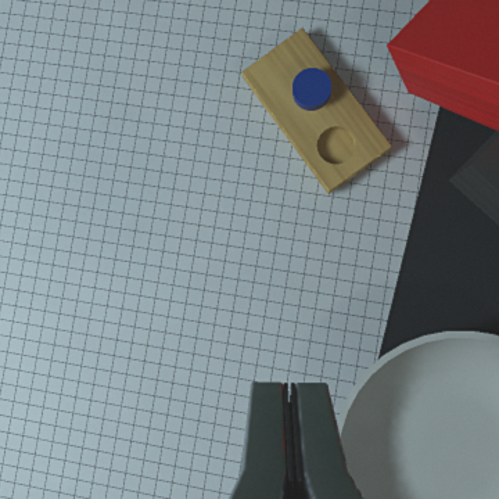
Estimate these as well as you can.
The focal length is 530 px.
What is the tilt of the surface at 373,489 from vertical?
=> 48 degrees
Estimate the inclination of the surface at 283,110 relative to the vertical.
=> 90 degrees
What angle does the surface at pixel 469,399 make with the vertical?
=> 90 degrees
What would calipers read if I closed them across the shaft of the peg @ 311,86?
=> 0.7 inches
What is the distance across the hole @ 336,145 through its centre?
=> 0.7 inches
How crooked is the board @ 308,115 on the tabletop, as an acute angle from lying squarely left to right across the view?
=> 55 degrees
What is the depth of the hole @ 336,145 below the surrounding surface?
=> 0.2 inches
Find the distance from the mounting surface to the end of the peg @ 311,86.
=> 0.3 inches
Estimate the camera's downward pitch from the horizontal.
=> 83 degrees
